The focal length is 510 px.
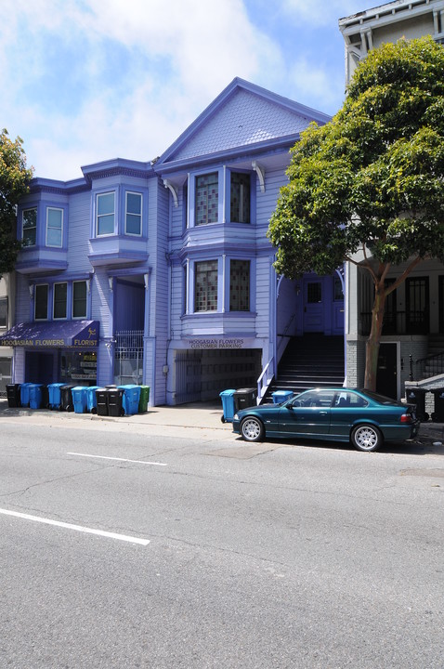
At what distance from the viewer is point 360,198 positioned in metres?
11.7

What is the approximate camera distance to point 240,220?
19.4 metres

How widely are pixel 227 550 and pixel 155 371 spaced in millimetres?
15379

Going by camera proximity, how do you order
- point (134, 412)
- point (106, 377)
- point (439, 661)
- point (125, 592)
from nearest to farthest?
point (439, 661)
point (125, 592)
point (134, 412)
point (106, 377)

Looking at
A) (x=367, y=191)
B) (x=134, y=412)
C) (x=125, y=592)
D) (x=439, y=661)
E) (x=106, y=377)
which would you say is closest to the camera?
(x=439, y=661)

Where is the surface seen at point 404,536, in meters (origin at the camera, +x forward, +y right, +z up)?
(5.45, 1.95, -2.16)

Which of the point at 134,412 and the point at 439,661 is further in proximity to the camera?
the point at 134,412

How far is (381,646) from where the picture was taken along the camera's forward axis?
11.2 ft

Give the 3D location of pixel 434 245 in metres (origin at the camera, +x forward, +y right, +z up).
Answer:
(11.63, 4.83, 2.02)

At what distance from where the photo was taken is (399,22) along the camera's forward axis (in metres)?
17.1

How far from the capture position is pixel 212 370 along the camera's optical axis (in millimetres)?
23516

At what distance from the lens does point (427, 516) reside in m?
6.14

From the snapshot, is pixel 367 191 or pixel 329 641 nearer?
pixel 329 641

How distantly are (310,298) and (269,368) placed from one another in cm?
494

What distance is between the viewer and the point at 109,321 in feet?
70.5

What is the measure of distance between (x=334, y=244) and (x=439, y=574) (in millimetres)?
9133

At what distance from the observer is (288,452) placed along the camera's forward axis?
34.8ft

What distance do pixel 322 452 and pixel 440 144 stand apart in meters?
7.23

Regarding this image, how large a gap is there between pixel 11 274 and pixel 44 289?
189 cm

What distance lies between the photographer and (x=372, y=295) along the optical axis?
20.0 m

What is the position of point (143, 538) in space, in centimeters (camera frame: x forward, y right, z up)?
(539, -83, -215)

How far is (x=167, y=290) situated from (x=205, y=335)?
311 centimetres
